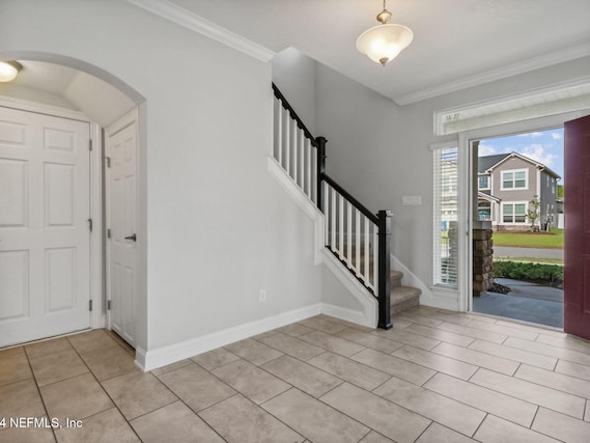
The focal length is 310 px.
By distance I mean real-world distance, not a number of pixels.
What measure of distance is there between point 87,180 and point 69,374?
74.8 inches

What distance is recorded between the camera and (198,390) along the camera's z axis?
7.09 ft

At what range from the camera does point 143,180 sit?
2.51 meters

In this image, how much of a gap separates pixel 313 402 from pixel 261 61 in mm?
3136

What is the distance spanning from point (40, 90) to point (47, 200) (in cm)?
106

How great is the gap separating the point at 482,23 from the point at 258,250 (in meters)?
2.90

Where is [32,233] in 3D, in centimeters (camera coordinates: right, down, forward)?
(-248, 12, 300)

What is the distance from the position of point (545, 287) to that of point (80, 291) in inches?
274

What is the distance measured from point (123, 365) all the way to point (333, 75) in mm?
5016

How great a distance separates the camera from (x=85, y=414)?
1.91 metres

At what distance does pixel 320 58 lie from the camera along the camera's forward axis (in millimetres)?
3340

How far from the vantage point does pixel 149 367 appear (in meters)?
2.47

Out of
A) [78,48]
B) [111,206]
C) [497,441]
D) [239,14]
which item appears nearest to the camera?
[497,441]

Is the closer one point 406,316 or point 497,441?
point 497,441

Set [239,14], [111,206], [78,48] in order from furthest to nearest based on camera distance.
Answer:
[111,206]
[239,14]
[78,48]

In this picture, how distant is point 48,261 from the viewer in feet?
10.1

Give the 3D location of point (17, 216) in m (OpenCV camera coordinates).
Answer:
(-2.56, -0.05, 2.92)

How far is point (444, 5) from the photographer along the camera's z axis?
2.45 metres

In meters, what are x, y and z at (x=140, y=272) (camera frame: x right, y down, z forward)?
(-1.27, 0.42, 2.59)

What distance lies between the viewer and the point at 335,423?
179 cm

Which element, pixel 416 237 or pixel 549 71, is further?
pixel 416 237

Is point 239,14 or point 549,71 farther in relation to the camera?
point 549,71

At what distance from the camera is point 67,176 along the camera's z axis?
3206 mm
